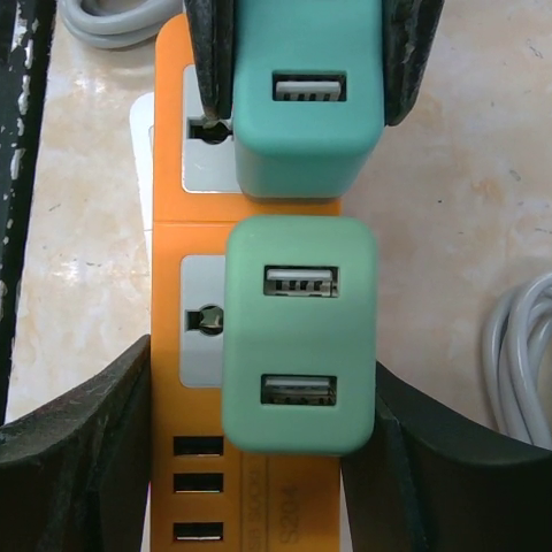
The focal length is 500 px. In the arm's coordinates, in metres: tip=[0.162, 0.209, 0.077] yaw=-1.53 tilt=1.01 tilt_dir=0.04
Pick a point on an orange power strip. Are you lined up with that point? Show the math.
Orange power strip: at (270, 511)
Spot straight below the gripper: (252, 347)
Gap right in the image ~ 0.004 m
Gap up in the image ~ -0.039 m
Image right, in the arm's axes = (cos(yaw), sin(yaw)) = (cos(-1.53), sin(-1.53)) = (0.041, -0.999)
Image up, in the arm's axes = (-sin(yaw), cos(yaw)) = (0.999, 0.041)
Move = gap right * image right + gap up * image up = 0.004 * (0.041, -0.999) + (-0.039) * (0.999, 0.041) = (-0.039, -0.006) m
Goal = tip + move = (0.162, 0.209) + (-0.039, -0.006) = (0.123, 0.203) m
Distance to move = sqrt((-0.039)**2 + (-0.006)**2) = 0.039 m
Lined up (within 0.02 m)? 0.039 >= 0.02, so no
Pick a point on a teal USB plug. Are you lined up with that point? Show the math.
Teal USB plug: at (300, 259)
Spot straight below the gripper: (252, 347)
Gap right in the image ~ 0.009 m
Gap up in the image ~ 0.014 m
Image right, in the arm's axes = (cos(yaw), sin(yaw)) = (cos(-1.53), sin(-1.53)) = (0.041, -0.999)
Image up, in the arm's axes = (-sin(yaw), cos(yaw)) = (0.999, 0.041)
Move = gap right * image right + gap up * image up = 0.009 * (0.041, -0.999) + 0.014 * (0.999, 0.041) = (0.014, -0.008) m
Goal = tip + move = (0.162, 0.209) + (0.014, -0.008) = (0.176, 0.201) m
Distance to move = sqrt(0.014**2 + (-0.008)**2) = 0.016 m
Lined up (within 0.02 m)? 0.016 < 0.02, so yes
